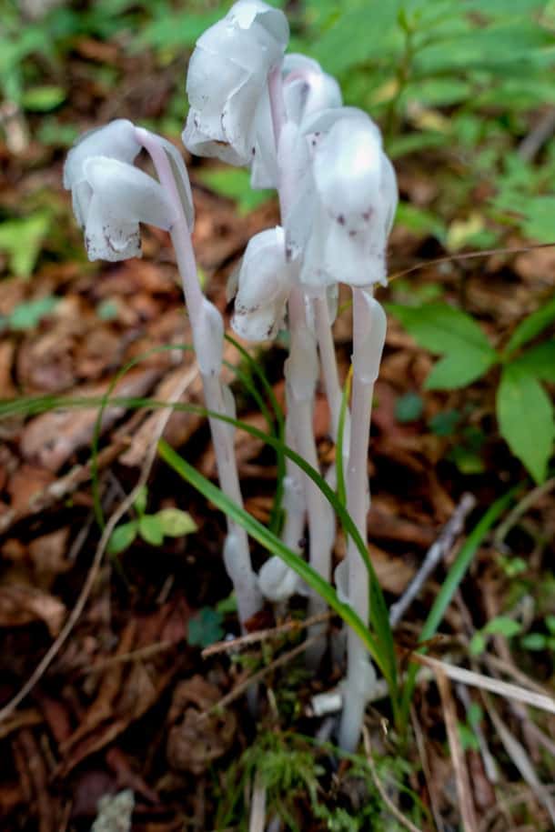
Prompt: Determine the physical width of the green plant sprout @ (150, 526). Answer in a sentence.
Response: The span of the green plant sprout @ (150, 526) from edge to edge is 23 mm.

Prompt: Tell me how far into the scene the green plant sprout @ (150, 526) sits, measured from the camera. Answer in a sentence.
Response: The green plant sprout @ (150, 526) appears at a camera distance of 272 mm.

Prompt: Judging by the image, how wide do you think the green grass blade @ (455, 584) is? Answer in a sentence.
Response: The estimated width of the green grass blade @ (455, 584) is 4 mm.

